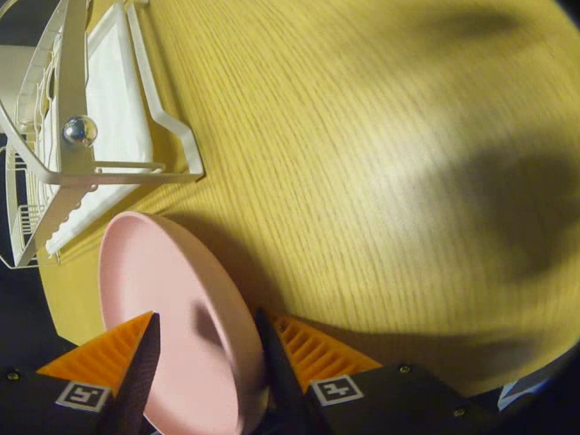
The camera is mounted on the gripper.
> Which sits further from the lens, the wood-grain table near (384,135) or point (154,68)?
Point (154,68).
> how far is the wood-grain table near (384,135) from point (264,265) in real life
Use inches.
3.6 inches.
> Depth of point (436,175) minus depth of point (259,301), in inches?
-2.0 inches.
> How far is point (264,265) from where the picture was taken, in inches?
5.8 inches.
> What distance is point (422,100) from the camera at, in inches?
3.9 inches.
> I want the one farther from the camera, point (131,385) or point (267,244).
Point (267,244).
